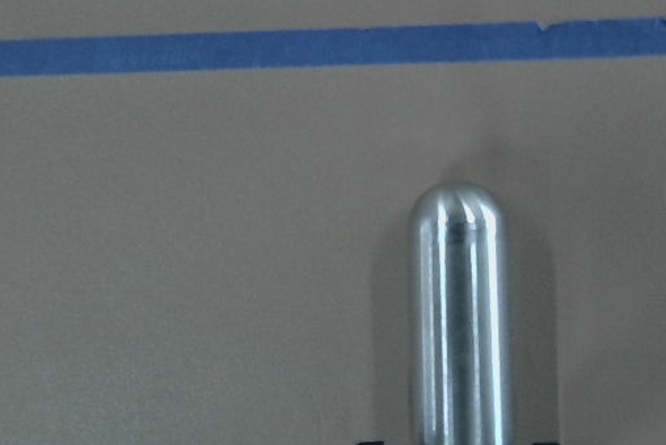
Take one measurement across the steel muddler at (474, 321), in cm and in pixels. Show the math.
True span ≈ 2.4 cm
Edges: (415, 323), (507, 320)
Span in the image = sqrt((507 - 415)^2 + (323 - 320)^2) = 92 px
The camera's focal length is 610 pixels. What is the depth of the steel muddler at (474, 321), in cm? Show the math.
Depth = focal length * true span / span in the image = 610 * 2.4 / 92 = 15.9 cm
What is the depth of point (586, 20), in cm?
15.9
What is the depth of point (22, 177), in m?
0.171
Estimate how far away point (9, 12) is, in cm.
16.8
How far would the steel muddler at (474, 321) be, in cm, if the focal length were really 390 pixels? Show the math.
Depth = focal length * true span / span in the image = 390 * 2.4 / 92 = 10.2 cm
